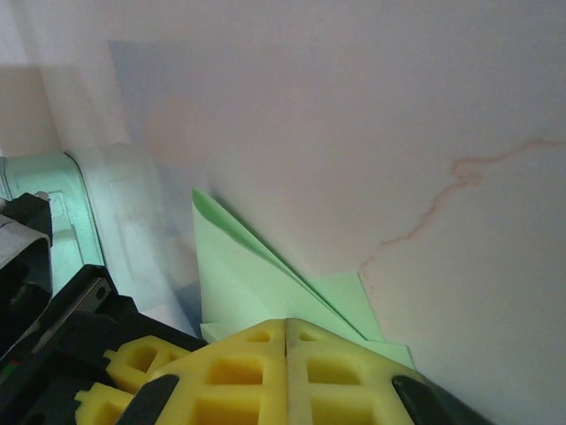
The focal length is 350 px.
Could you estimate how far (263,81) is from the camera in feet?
0.268

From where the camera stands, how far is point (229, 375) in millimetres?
73

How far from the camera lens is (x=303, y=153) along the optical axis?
0.076 meters

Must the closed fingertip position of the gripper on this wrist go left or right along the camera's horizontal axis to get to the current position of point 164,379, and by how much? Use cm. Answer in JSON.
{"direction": "left", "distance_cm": 2.2}

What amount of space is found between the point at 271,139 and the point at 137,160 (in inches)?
5.43

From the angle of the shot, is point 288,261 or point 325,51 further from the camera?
point 288,261

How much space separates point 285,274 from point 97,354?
0.296 ft

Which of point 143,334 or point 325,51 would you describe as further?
point 143,334

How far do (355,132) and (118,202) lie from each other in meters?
0.260

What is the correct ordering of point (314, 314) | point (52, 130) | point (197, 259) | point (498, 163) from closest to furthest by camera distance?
point (498, 163), point (314, 314), point (197, 259), point (52, 130)

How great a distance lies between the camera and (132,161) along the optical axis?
8.18 inches

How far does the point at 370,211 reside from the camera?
2.55 inches

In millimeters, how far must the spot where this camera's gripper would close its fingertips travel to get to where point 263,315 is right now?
20

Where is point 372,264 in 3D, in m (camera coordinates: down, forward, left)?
(0.010, 0.068, -0.018)

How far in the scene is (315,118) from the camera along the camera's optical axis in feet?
0.231

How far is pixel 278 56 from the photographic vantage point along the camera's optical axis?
7.5 cm

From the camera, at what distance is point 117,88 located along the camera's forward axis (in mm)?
195

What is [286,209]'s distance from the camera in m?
0.087

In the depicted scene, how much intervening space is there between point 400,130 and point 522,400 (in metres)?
0.044

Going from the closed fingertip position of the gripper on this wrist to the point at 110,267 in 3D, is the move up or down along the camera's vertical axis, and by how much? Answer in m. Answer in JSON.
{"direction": "down", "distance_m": 0.040}

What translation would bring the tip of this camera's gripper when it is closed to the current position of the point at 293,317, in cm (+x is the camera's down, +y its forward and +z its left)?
(-0.5, 0.1, -0.2)

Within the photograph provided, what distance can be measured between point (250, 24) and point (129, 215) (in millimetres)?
212

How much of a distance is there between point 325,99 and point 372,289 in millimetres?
38

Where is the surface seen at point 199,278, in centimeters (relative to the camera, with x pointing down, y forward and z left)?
(2.9, 15.3, 3.6)

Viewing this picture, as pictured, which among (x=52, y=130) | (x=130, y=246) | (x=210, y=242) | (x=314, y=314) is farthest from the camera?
(x=52, y=130)

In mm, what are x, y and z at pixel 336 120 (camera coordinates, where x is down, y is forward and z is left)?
(-17, 66, -11)

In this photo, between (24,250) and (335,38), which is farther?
(24,250)
